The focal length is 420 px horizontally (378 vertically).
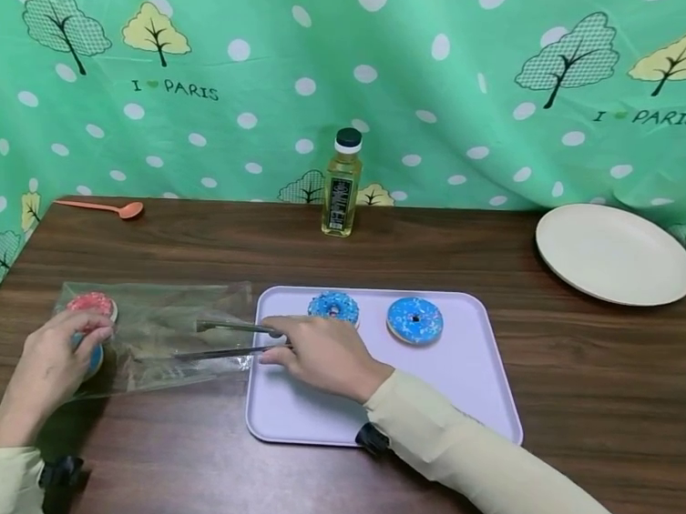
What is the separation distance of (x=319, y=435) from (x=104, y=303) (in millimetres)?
332

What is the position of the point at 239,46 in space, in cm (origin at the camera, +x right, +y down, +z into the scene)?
(-11.9, -27.2, 46.5)

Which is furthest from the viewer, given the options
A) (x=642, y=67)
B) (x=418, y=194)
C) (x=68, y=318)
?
(x=418, y=194)

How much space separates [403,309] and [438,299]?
0.060 m

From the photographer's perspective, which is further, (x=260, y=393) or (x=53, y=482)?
(x=260, y=393)

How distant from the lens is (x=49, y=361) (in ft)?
1.261

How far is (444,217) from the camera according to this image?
73.4 centimetres

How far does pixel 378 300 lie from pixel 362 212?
213 mm

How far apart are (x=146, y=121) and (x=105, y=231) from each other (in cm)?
22.7

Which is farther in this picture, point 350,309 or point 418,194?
point 418,194

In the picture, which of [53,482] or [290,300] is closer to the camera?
[53,482]

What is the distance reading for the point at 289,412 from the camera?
0.499 meters

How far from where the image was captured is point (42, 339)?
39.3 cm

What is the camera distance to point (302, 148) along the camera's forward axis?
612mm

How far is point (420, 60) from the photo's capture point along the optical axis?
0.446m

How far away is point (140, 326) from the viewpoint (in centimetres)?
55.3

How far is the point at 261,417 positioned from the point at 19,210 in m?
0.505

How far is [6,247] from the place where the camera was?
576 mm

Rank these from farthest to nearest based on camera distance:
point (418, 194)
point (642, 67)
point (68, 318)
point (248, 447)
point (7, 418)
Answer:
point (418, 194) > point (642, 67) > point (248, 447) > point (68, 318) > point (7, 418)

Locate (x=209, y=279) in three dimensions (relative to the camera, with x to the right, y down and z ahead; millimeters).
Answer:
(-195, 36, 606)

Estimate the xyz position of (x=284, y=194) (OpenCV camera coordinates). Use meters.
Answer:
(-0.097, -0.116, 0.698)

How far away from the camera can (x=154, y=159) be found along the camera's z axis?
0.621 meters

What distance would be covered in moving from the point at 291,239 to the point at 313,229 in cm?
4.5
